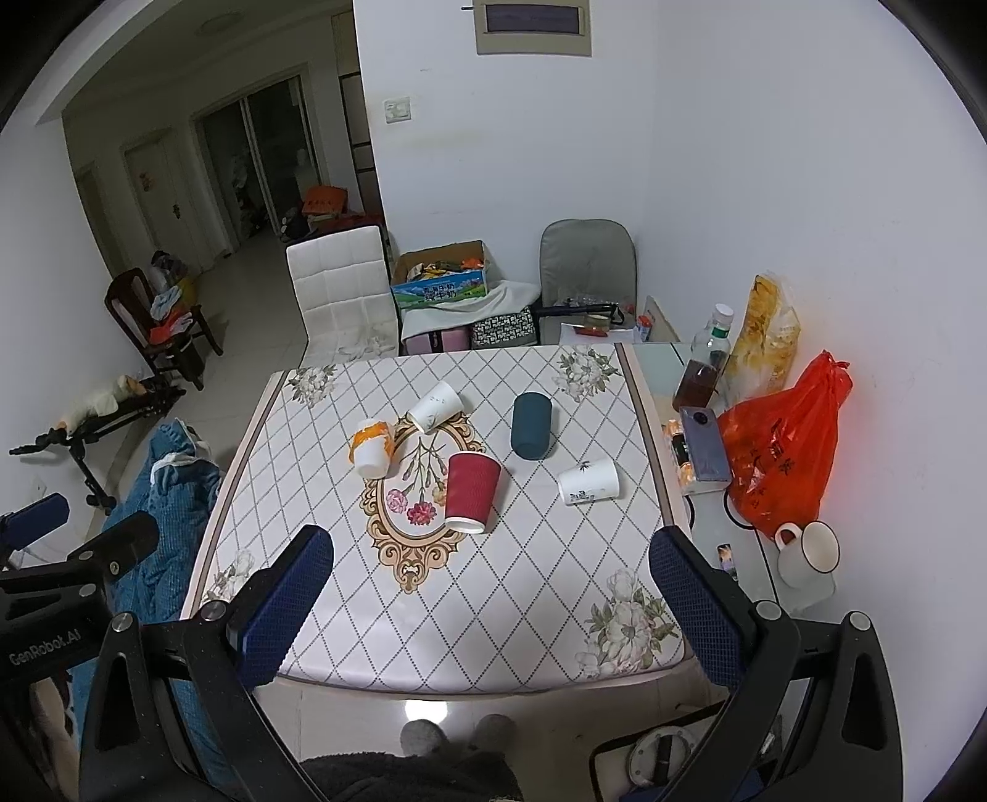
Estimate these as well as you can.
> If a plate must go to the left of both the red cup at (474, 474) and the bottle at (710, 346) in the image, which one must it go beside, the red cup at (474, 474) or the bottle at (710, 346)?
the red cup
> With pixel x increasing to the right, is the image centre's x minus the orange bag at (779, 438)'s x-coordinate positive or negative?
negative
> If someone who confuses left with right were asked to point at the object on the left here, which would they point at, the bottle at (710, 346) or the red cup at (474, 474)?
the bottle
